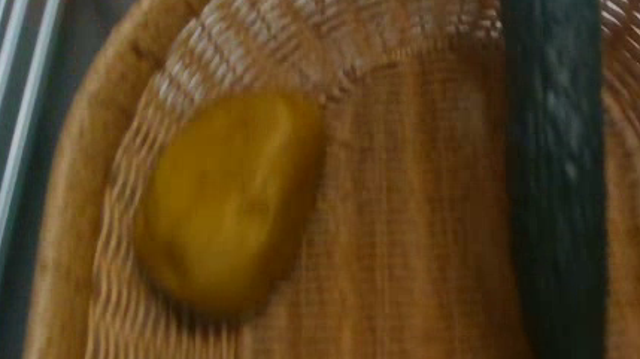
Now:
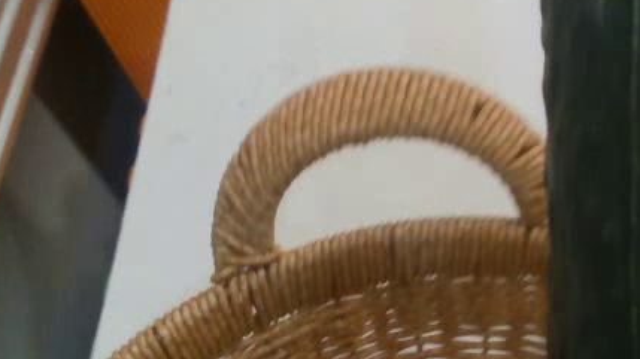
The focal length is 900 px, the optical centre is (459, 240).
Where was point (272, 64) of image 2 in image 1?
out of view
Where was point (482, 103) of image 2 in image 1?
out of view
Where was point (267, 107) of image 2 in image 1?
out of view
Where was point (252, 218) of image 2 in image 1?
out of view
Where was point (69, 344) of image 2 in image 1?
hidden
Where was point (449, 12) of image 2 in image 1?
out of view
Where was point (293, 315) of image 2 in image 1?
out of view
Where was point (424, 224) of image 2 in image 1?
out of view
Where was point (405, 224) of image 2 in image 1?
out of view
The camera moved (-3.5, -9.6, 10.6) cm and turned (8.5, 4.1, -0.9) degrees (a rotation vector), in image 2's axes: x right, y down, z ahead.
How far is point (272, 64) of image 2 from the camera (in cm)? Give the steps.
In image 1: out of view, so can't triangulate
Depth by eye ≈ 44.9 cm
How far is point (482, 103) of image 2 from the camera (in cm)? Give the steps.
In image 1: out of view, so can't triangulate
Depth by eye ≈ 25.0 cm
